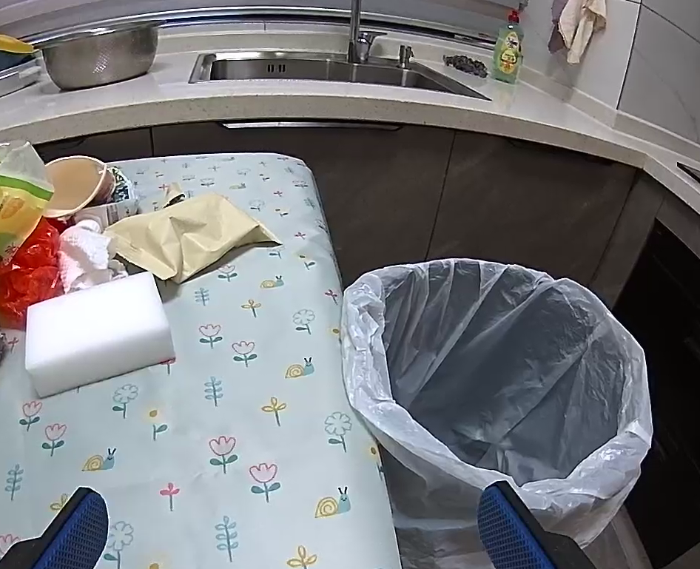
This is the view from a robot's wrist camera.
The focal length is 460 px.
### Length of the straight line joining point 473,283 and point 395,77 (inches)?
34.7 in

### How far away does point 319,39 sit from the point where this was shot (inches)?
44.8 in

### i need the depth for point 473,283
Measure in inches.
17.0 in

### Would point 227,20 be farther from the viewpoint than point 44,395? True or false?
true

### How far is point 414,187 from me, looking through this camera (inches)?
33.0 in

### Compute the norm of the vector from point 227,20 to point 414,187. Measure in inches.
29.2 in

